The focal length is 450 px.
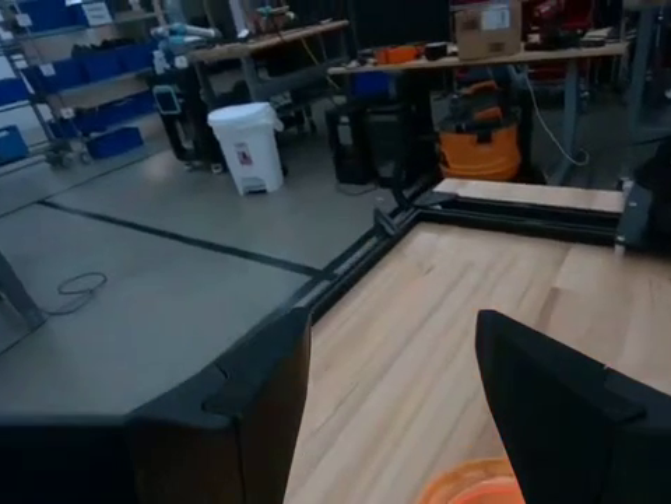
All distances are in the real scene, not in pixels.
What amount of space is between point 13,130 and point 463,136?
496.0 centimetres

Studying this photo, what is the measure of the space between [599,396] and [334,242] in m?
2.72

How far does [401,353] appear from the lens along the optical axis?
0.52 m

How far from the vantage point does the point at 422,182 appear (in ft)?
10.53

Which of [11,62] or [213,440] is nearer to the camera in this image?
[213,440]

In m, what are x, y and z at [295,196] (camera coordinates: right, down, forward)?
(-0.305, -0.431, 3.581)

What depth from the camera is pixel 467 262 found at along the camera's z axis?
650 millimetres

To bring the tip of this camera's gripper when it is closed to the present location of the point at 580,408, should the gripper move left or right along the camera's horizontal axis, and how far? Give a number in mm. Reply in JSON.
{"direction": "right", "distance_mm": 20}

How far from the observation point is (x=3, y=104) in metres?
5.02

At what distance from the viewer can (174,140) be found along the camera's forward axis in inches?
183.65

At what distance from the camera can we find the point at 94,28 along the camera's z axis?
522.8 cm

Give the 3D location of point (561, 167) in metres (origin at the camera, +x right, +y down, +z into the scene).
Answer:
(1.476, -0.552, 2.871)

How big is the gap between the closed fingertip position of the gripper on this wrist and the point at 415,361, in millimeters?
408

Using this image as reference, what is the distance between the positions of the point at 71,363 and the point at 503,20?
2918 millimetres

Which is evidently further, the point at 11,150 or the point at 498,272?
the point at 11,150

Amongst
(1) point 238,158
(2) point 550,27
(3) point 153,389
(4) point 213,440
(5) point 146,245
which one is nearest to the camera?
(4) point 213,440

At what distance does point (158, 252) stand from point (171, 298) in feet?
2.20

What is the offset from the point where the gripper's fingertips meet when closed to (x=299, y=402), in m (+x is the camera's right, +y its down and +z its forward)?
(-0.024, 0.011, -0.013)

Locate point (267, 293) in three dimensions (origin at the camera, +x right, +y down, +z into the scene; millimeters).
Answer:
(-355, 220, 2431)

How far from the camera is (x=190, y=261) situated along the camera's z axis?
115.57 inches

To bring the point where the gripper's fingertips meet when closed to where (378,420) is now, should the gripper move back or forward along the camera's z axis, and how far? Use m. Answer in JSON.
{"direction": "forward", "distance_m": 0.330}

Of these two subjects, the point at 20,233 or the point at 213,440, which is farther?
the point at 20,233

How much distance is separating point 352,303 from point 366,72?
119.35 inches

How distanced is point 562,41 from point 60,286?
3.42 metres

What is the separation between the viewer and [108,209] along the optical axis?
4100 millimetres

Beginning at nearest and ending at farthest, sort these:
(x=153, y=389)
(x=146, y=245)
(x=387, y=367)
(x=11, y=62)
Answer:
(x=387, y=367) → (x=153, y=389) → (x=146, y=245) → (x=11, y=62)

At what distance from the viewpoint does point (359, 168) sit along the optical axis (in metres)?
3.47
